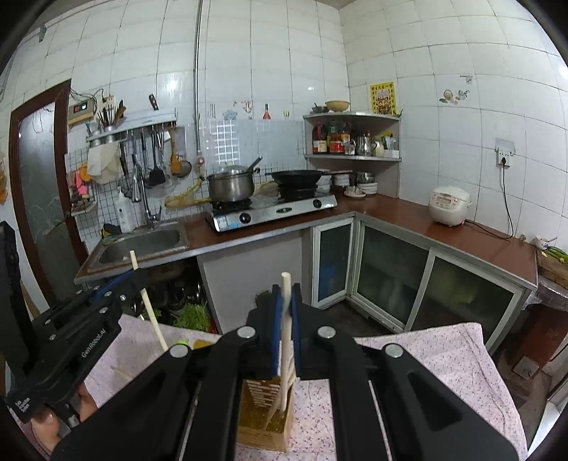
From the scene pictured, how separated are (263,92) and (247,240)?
1115 mm

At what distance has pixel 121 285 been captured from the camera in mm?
140

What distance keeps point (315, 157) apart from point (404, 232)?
92.7 centimetres

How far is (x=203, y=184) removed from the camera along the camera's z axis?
1.359m

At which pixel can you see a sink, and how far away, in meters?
(142, 243), 0.958 meters

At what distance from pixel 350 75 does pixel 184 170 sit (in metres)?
1.688

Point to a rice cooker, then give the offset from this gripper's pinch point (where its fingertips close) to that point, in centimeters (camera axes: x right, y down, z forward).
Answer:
(449, 205), offset (86.4, -17.9, 77.4)

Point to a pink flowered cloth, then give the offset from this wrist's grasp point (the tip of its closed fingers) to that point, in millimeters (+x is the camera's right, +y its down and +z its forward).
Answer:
[444, 361], offset (334, 233, 175)

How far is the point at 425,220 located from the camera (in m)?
1.082

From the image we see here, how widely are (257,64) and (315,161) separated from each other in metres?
0.907

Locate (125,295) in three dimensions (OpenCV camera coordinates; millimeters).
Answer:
(-130, 52, 138)

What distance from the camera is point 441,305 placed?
0.858m

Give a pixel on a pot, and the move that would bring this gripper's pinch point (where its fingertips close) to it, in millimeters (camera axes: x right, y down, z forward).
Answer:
[231, 185], offset (-267, -270, 928)

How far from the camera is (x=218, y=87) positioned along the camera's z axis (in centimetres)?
117.6

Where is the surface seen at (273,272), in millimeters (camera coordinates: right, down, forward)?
(-58, 218, 1198)

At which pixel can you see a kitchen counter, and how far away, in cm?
(408, 212), 121.2 cm

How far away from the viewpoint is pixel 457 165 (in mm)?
1051

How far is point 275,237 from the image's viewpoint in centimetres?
113.1

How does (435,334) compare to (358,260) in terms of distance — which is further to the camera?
(358,260)

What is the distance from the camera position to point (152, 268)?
2.827 feet

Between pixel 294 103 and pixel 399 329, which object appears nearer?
pixel 399 329

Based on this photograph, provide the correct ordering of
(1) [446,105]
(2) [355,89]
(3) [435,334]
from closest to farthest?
(3) [435,334]
(1) [446,105]
(2) [355,89]
